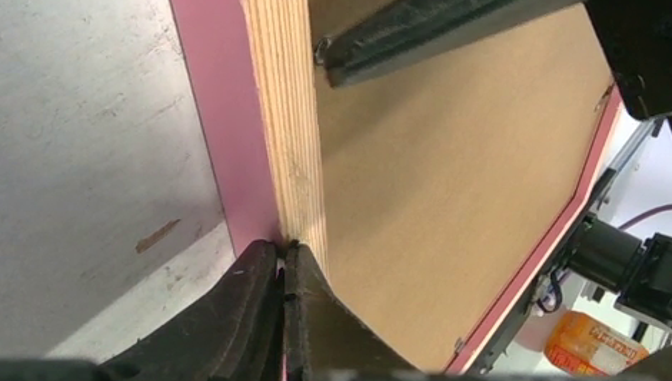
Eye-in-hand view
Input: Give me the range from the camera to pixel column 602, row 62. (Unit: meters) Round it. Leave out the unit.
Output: 0.38
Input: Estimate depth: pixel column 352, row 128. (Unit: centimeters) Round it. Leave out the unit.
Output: 17
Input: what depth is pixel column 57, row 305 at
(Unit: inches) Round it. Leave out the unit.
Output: 5
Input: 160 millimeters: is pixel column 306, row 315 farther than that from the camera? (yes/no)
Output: no
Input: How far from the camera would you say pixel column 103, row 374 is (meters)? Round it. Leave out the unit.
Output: 0.04
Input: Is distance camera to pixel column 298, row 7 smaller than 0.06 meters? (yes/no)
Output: no
